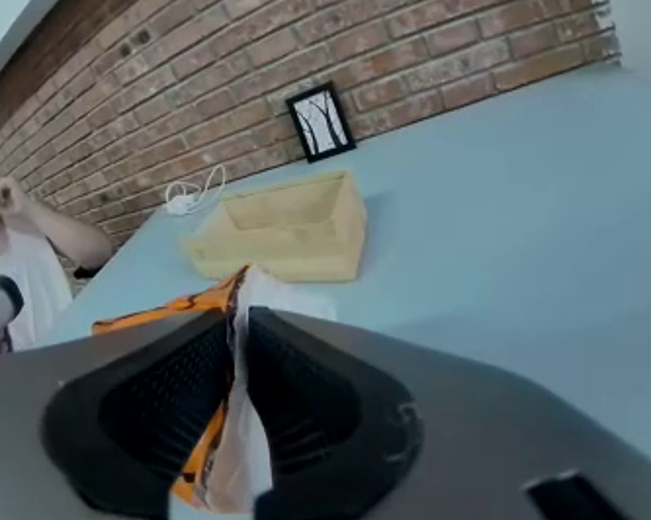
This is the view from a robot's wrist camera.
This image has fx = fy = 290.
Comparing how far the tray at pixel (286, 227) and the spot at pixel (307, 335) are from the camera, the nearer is the spot at pixel (307, 335).
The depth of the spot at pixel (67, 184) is 78.5 cm.
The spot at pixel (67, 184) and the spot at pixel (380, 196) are 106.7 cm apart.
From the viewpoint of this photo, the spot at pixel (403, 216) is 40.1 cm away.
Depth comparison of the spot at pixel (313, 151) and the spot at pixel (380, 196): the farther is the spot at pixel (313, 151).
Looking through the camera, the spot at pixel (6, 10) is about 27.2 cm away.
